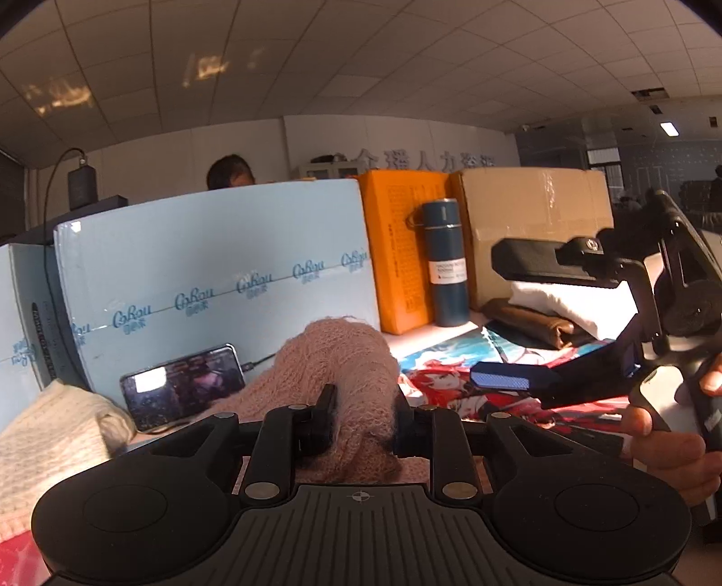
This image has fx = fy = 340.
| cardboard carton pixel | column 532, row 216 |
